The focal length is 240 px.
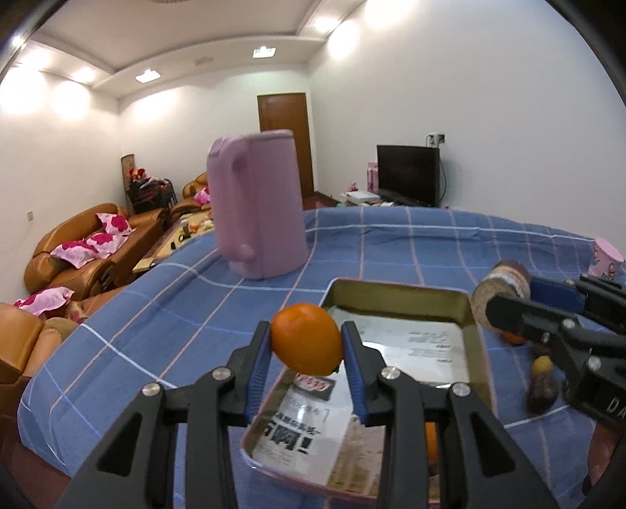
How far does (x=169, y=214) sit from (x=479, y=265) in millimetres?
3589

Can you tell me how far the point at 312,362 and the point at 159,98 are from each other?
4.821m

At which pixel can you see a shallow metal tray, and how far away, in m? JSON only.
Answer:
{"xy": [399, 288], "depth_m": 0.235}

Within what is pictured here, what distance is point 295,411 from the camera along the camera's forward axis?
159 millimetres

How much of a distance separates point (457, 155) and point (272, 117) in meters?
3.433

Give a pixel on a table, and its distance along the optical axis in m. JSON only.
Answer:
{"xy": [391, 243], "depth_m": 0.402}

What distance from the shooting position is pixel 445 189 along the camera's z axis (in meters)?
1.483

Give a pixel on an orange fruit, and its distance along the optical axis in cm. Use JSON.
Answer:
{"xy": [306, 339], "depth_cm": 10.5}

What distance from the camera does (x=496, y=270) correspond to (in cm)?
10.0

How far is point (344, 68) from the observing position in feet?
7.329

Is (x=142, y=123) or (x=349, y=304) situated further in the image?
(x=142, y=123)

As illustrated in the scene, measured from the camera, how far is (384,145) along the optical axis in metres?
1.821

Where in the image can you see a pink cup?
(607, 260)

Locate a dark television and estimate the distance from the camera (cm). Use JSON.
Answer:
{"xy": [409, 174], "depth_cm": 165.7}

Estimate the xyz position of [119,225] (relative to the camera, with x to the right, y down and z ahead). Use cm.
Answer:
(-219.3, -49.2, 214.9)

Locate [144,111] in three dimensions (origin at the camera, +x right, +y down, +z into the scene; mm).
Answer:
(-2870, -2765, 2815)

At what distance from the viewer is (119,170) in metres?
2.941

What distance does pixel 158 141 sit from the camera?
3164mm

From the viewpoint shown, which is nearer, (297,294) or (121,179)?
(297,294)

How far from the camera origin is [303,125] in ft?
12.568

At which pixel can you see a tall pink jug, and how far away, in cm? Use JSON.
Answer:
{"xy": [258, 208], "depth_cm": 31.6}

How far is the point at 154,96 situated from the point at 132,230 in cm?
267.2

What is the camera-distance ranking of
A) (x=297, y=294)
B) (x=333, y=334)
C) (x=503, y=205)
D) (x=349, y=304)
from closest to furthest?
(x=333, y=334) < (x=349, y=304) < (x=297, y=294) < (x=503, y=205)
